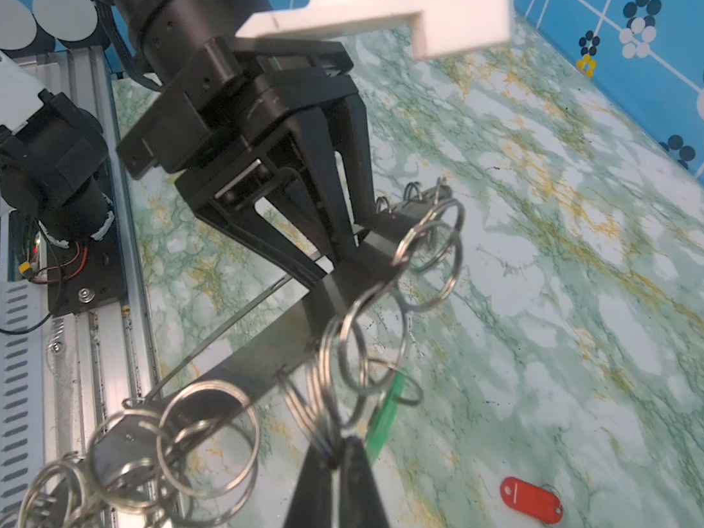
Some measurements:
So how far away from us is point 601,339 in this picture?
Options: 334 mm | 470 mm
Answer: 470 mm
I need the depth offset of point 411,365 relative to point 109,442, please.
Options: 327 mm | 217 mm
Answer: 327 mm
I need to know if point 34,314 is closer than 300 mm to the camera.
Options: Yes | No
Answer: No
